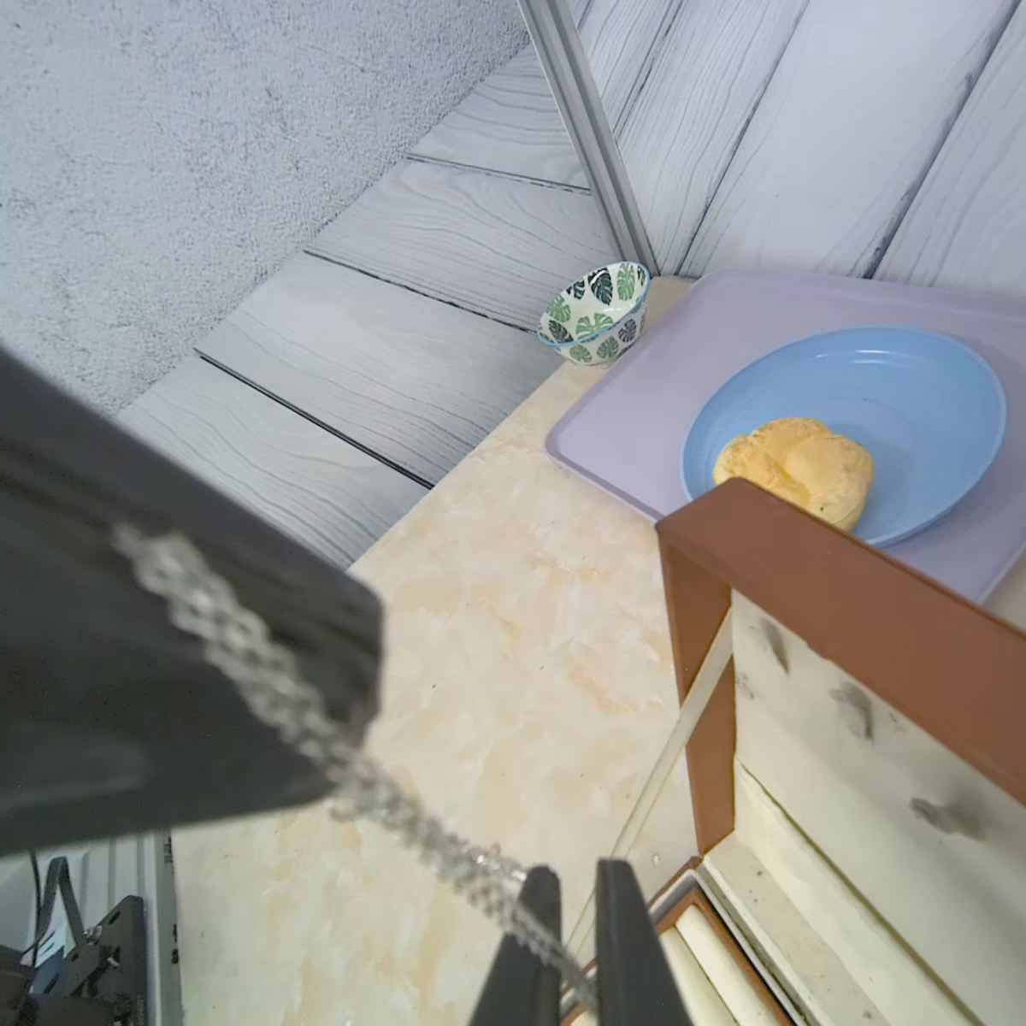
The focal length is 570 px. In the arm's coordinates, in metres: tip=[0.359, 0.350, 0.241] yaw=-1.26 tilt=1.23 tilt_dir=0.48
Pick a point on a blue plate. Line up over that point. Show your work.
Blue plate: pixel (916, 382)
Spot straight below the gripper: (794, 1014)
Error right in the picture ≈ 0.158 m
Error up in the picture ≈ 0.312 m
Picture right, in the arm's axes = (cos(yaw), sin(yaw)) = (cos(-1.26), sin(-1.26)) = (0.306, -0.952)
Picture up, in the arm's axes = (-sin(yaw), cos(yaw)) = (0.952, 0.306)
Move = error right · picture right + error up · picture up = 0.158 · (0.306, -0.952) + 0.312 · (0.952, 0.306) = (0.345, -0.055) m
New position = tip + move = (0.359, 0.350) + (0.345, -0.055) = (0.704, 0.295) m
Distance to move = √(0.345² + (-0.055)²) = 0.349 m
Lined up already (within 0.02 m)? 0.349 ≥ 0.02, so no
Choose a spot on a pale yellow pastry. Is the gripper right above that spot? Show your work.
Pale yellow pastry: pixel (797, 463)
Spot straight below the gripper: (794, 1014)
Error right in the picture ≈ 0.069 m
Error up in the picture ≈ 0.250 m
Picture right, in the arm's axes = (cos(yaw), sin(yaw)) = (cos(-1.26), sin(-1.26)) = (0.306, -0.952)
Picture up, in the arm's axes = (-sin(yaw), cos(yaw)) = (0.952, 0.306)
Move = error right · picture right + error up · picture up = 0.069 · (0.306, -0.952) + 0.250 · (0.952, 0.306) = (0.259, 0.011) m
New position = tip + move = (0.359, 0.350) + (0.259, 0.011) = (0.618, 0.361) m
Distance to move = √(0.259² + 0.011²) = 0.259 m
Lined up (within 0.02 m)? 0.259 ≥ 0.02, so no
